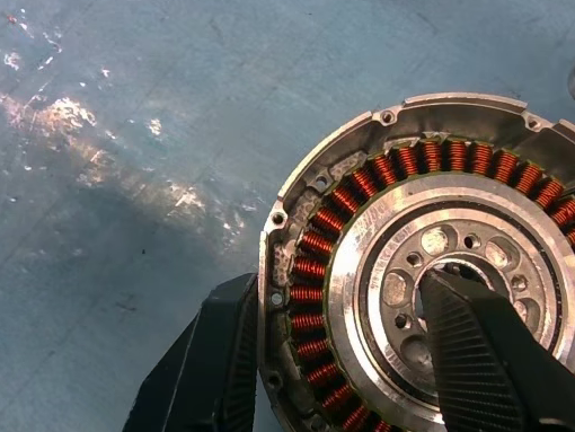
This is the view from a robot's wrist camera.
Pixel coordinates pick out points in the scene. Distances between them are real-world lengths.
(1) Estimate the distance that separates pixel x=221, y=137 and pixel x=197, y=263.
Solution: 0.045 m
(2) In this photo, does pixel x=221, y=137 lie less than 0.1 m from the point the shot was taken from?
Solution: No
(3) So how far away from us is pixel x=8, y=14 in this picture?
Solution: 0.183 m
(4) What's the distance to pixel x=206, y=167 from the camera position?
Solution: 0.154 m
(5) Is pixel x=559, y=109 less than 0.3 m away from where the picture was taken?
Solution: Yes
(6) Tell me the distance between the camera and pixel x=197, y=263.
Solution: 0.144 m
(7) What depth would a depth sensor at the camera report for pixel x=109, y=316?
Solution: 0.142 m
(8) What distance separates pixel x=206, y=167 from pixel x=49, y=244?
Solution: 0.060 m
